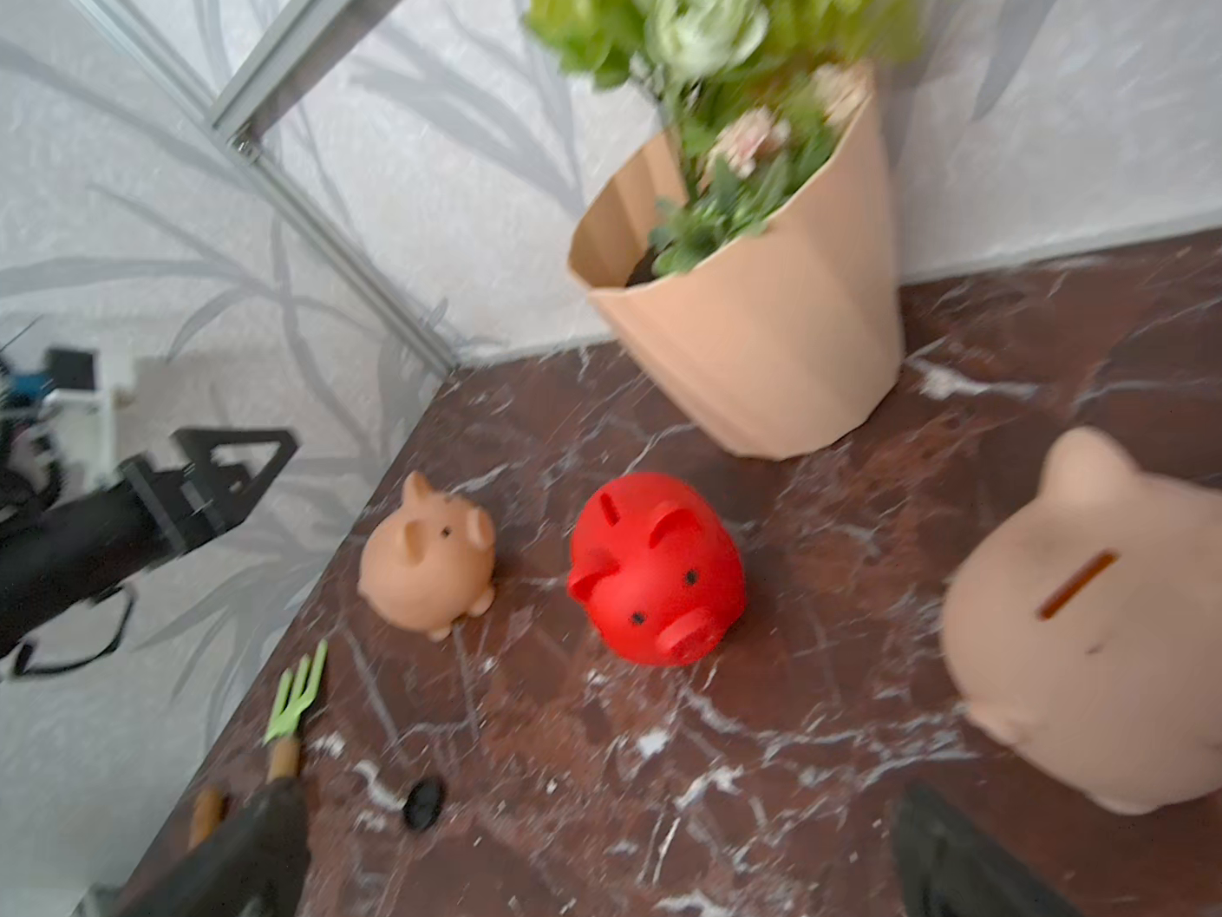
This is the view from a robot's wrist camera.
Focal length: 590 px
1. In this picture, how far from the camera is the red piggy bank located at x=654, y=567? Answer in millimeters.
324 millimeters
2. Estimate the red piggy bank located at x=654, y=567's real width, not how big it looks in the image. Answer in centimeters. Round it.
9 centimeters
